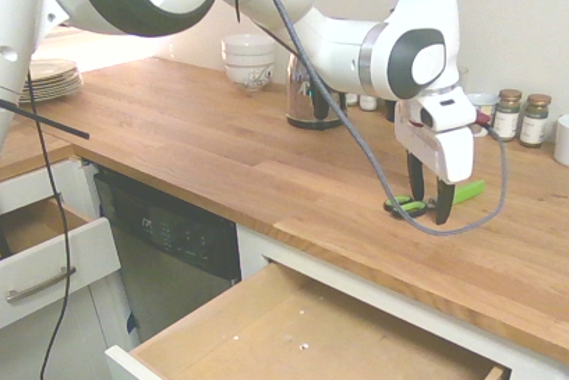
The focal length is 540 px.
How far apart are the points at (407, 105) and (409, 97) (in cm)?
8.9
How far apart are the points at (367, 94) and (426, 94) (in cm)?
9.4
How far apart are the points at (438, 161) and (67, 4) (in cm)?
53.3
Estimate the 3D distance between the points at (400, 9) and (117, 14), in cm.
43.0
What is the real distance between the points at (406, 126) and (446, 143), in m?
0.142
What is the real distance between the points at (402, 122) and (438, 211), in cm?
16.1
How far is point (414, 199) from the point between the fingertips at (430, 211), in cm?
4.2
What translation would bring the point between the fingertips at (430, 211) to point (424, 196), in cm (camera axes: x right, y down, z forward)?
-0.3, -2.9, 3.0
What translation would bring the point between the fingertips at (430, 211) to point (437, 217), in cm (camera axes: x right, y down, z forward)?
0.1, 1.2, -4.7
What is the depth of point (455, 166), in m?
0.746
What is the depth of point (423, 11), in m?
0.670
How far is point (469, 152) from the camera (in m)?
0.742
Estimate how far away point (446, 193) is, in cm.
81.6
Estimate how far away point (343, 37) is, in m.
0.693
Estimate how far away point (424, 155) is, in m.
0.815
